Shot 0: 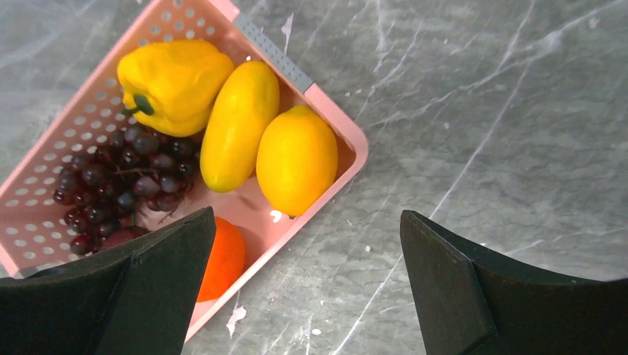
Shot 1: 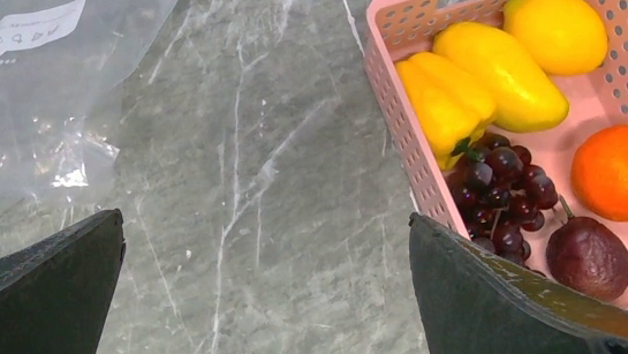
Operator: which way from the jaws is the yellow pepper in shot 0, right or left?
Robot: Left
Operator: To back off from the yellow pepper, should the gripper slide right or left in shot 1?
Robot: Left
